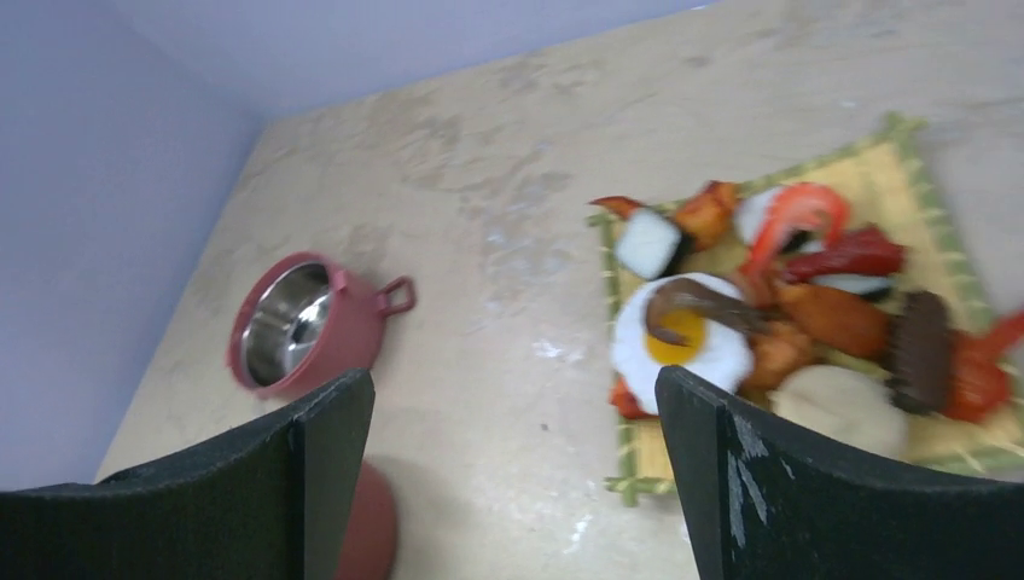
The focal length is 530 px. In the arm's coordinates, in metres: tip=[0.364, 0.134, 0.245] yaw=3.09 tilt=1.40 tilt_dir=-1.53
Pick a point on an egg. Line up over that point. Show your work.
Egg: at (716, 357)
Going straight down, the gripper lands at: (704, 515)
Error right in the picture ≈ 0.033 m
Error up in the picture ≈ 0.075 m
Picture right, in the arm's axes = (cos(yaw), sin(yaw)) = (cos(3.09), sin(3.09)) = (-0.999, 0.052)
Picture up, in the arm's axes = (-sin(yaw), cos(yaw)) = (-0.052, -0.999)
Move = error right * picture right + error up * picture up = 0.033 * (-0.999, 0.052) + 0.075 * (-0.052, -0.999) = (-0.037, -0.073) m
New position = tip + move = (0.364, 0.134) + (-0.037, -0.073) = (0.327, 0.061) m
Length of the move = sqrt((-0.037)^2 + (-0.073)^2) = 0.082 m
Already lined up (within 0.02 m)? 0.082 >= 0.02, so no
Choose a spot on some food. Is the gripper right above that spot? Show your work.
Food: at (830, 398)
Going straight down, the gripper lands at: (704, 515)
Error right in the picture ≈ 0.083 m
Error up in the picture ≈ 0.042 m
Picture right, in the arm's axes = (cos(yaw), sin(yaw)) = (cos(3.09), sin(3.09)) = (-0.999, 0.052)
Picture up, in the arm's axes = (-sin(yaw), cos(yaw)) = (-0.052, -0.999)
Move = error right * picture right + error up * picture up = 0.083 * (-0.999, 0.052) + 0.042 * (-0.052, -0.999) = (-0.085, -0.038) m
New position = tip + move = (0.364, 0.134) + (-0.085, -0.038) = (0.279, 0.096) m
Length of the move = sqrt((-0.085)^2 + (-0.038)^2) = 0.093 m
Lined up (within 0.02 m)? 0.093 >= 0.02, so no
